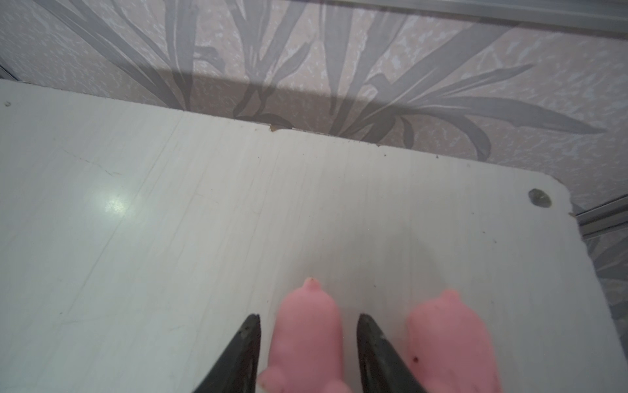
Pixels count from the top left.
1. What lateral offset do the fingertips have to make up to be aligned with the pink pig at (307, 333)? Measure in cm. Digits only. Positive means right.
+0.2
